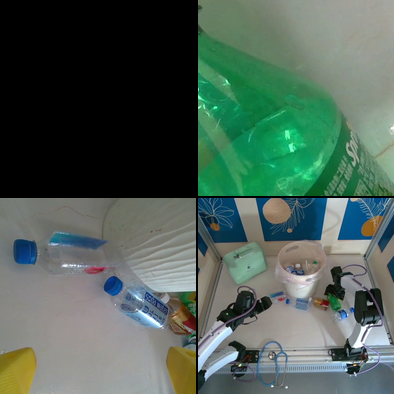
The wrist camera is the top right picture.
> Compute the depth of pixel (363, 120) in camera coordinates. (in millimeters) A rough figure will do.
122 mm
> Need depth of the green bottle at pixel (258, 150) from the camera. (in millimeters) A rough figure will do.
67 mm
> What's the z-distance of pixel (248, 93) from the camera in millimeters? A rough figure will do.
71 mm
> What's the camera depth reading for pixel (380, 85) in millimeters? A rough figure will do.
116 mm
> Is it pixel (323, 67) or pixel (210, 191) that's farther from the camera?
pixel (323, 67)
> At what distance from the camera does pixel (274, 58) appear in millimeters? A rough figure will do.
113 mm
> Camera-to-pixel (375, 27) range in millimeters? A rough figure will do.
108 mm
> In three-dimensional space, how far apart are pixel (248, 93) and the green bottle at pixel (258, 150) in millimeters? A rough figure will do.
12 mm
